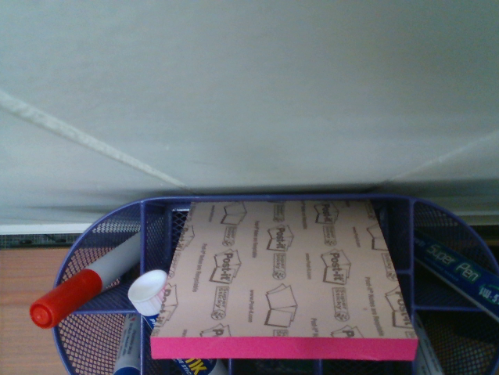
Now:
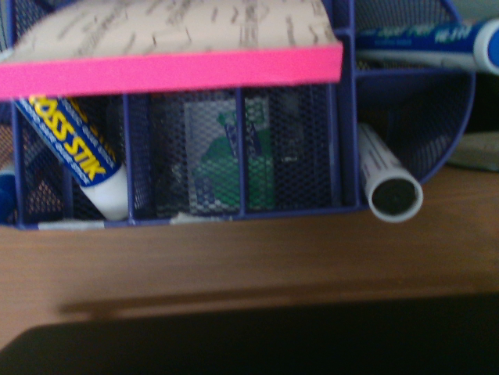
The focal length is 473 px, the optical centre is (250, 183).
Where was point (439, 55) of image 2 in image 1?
[482, 306]
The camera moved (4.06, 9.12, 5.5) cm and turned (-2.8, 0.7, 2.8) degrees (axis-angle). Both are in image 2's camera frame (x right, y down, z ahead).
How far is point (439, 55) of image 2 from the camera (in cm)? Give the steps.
In image 1: (482, 306)
Lens distortion: small
Corrected for the turn = (482, 306) rotated by (2.8, -0.7, -2.8) degrees = (477, 270)
Parallax in y = 270 - 55 = 215 px
Pixels from centre = 270 - 183 = 87 px
Depth = (focal length * move down - pixels from centre * move ahead) / parallax = (473 * 9.12 - 87 * 5.5) / 215 = (4313.76 - 478.5) / 215 = 3835.26 / 215 = 17.8 cm
